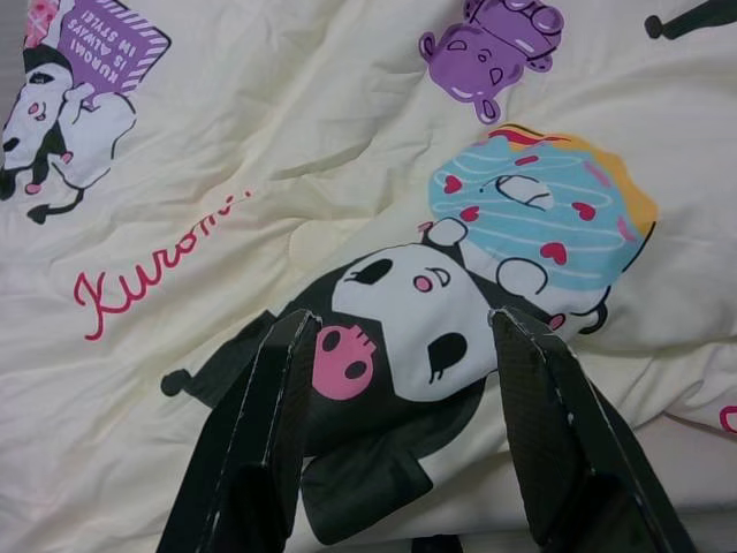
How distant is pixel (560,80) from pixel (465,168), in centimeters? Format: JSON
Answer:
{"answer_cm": 11.2}
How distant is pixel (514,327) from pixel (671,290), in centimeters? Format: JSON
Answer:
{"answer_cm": 21.7}
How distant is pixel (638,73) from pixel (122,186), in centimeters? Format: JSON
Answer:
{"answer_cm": 38.2}
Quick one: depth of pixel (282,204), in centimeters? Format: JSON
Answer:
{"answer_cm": 32.7}
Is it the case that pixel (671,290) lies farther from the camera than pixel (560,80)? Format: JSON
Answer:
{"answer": false}
